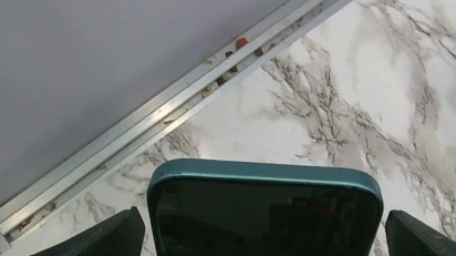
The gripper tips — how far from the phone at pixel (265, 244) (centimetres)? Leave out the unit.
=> 1.3
